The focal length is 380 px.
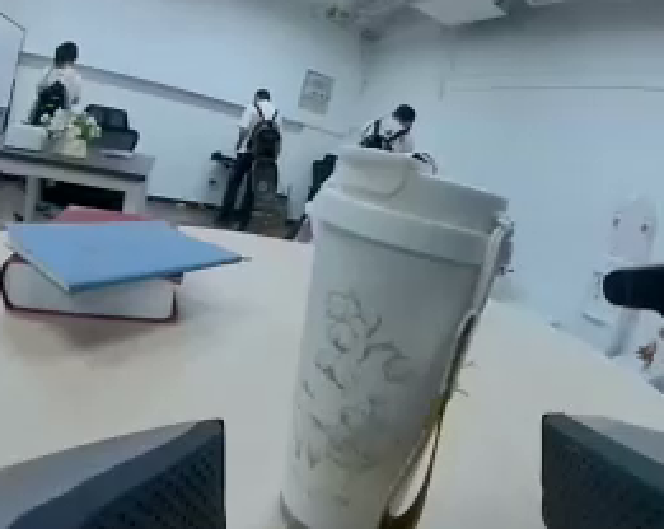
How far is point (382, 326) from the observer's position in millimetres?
143

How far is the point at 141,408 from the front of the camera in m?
0.270

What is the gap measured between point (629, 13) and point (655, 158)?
137.6 centimetres

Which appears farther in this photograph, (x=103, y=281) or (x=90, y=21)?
(x=90, y=21)

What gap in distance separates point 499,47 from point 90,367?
4408 millimetres

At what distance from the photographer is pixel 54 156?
1344 millimetres

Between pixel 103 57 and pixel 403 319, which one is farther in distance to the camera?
pixel 103 57

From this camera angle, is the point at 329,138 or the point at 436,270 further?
the point at 329,138

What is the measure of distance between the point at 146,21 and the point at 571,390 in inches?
210.44

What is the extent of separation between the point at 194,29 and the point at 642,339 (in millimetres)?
5687

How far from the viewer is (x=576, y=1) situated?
8.820ft

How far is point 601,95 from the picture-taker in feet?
8.334

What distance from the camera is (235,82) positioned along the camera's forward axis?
15.709 ft

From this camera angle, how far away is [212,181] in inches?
204.02

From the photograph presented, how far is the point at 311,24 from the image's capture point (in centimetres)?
495.4

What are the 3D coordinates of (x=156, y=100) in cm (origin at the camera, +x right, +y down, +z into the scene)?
(-223.2, -199.7, 443.7)

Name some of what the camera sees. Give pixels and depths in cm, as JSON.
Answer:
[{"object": "cup", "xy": [380, 352], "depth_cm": 14.7}]

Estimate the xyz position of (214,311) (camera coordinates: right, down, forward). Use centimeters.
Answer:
(-14.2, 5.7, 46.5)
